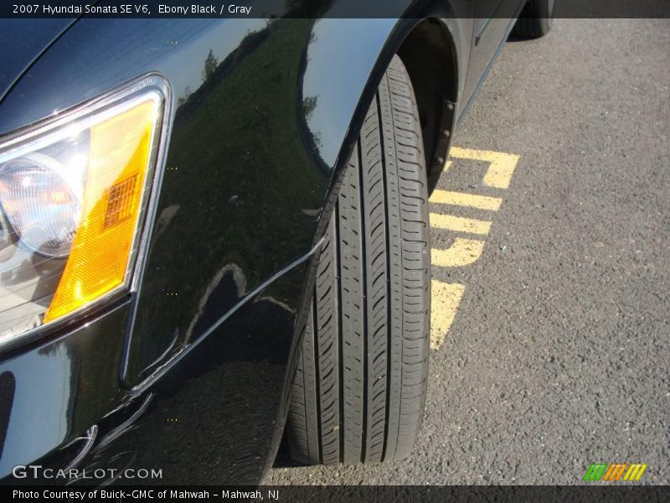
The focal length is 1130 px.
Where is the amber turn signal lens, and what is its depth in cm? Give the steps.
Position in the image: (108, 209)
Edges: (76, 309), (140, 103)
Apparent size = √((140 - 76)² + (309 - 103)²) = 216 px
Physical size ≈ 24.7 cm
Distance = focal length × physical size / apparent size = 1130 × 24.7 / 216 = 129.2 cm
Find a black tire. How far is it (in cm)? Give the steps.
Position in the image: (370, 298)
Edges: (347, 462), (400, 63)
Apparent size = √((400 - 347)² + (462 - 63)²) = 403 px
Physical size ≈ 58.2 cm
Distance = focal length × physical size / apparent size = 1130 × 58.2 / 403 = 163.2 cm
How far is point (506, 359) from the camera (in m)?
2.00
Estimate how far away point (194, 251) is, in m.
1.34
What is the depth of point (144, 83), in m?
1.29
